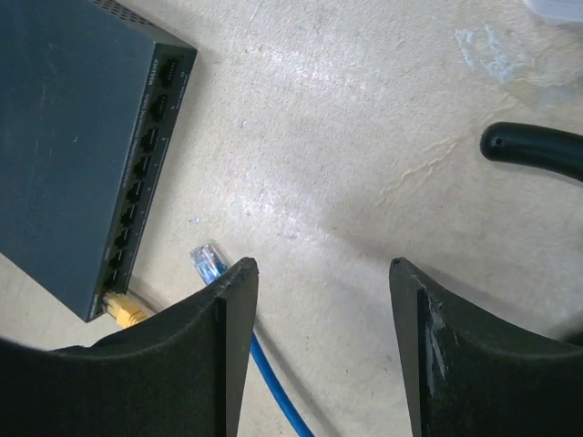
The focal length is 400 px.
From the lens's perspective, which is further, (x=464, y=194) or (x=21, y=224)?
(x=21, y=224)

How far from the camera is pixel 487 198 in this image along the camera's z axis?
141 mm

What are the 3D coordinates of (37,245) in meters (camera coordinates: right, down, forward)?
(-0.139, 0.015, 0.229)

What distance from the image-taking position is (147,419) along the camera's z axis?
6.1 cm

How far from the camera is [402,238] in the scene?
16.1 cm

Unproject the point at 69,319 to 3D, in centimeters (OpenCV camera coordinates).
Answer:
(-15.0, 6.9, 28.2)

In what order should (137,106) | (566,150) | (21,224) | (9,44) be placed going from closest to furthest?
1. (566,150)
2. (137,106)
3. (9,44)
4. (21,224)

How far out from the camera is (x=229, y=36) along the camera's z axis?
17.2cm

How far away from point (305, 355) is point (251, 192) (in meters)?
0.09

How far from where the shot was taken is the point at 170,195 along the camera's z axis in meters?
0.21

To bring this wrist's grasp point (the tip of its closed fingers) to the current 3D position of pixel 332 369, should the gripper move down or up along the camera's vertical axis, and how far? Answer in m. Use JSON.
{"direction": "down", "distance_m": 0.047}

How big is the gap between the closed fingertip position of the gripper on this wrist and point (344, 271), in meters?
0.03

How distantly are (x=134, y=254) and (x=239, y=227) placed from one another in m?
0.07

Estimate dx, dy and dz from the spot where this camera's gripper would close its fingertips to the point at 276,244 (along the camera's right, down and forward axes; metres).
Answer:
(-0.019, -0.016, 0.042)

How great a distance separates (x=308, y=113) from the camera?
165 mm

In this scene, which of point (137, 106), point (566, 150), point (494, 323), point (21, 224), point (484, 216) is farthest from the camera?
point (21, 224)

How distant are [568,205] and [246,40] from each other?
14.1 centimetres

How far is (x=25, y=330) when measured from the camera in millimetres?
312

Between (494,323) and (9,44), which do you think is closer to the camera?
(494,323)

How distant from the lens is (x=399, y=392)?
181 millimetres

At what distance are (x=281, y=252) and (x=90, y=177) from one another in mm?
98

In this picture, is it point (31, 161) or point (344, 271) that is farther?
point (31, 161)

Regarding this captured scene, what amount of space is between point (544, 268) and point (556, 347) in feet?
0.28

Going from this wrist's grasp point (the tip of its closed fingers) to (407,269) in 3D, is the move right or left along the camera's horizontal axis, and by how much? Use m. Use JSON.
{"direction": "right", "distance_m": 0.026}

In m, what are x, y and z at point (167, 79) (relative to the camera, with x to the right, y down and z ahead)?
(-0.053, -0.060, 0.177)

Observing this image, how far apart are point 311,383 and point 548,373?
6.90 inches

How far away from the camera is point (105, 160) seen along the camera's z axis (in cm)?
18.9
